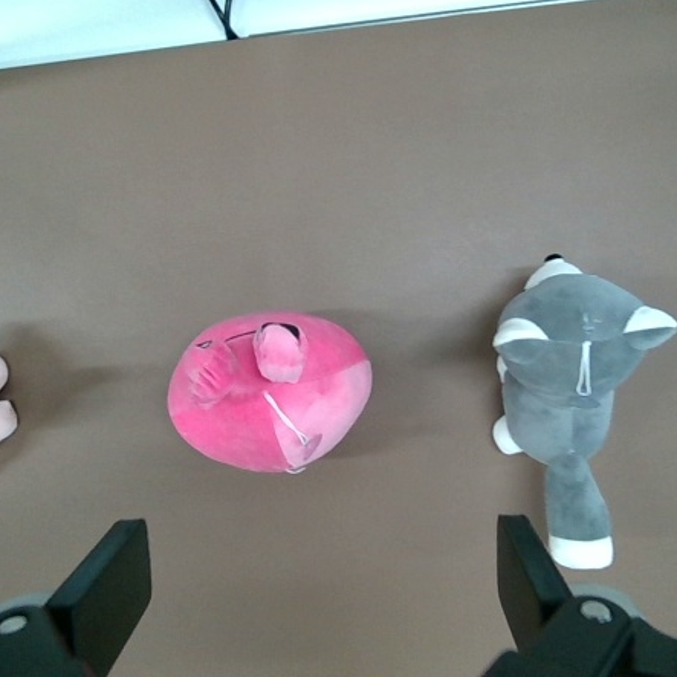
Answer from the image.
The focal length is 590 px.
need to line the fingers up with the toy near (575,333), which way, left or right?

Right.

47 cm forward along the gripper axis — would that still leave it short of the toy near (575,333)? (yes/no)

No.

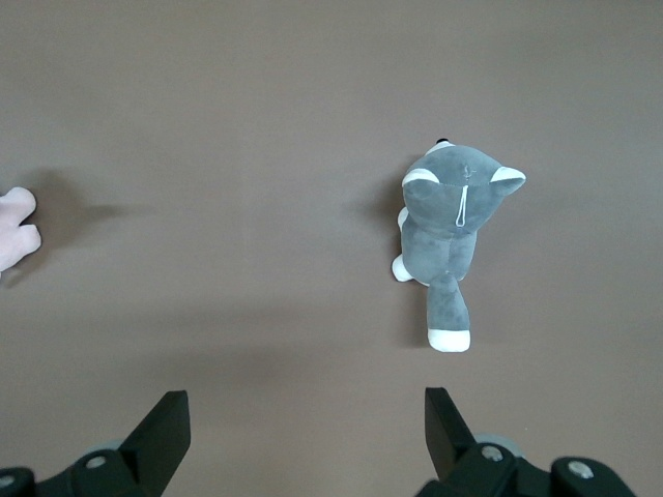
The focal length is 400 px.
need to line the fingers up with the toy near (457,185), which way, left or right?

Right.

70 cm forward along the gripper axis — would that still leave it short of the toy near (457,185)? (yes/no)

No.

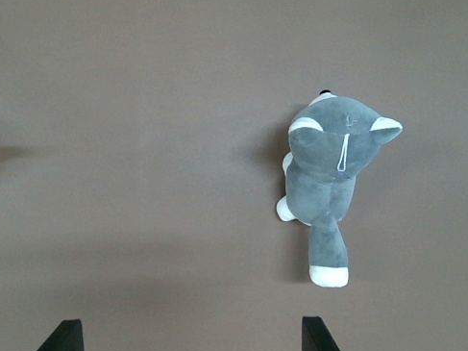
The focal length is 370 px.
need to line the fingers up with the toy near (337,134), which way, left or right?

Right.

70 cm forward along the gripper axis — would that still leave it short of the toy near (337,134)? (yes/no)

No.

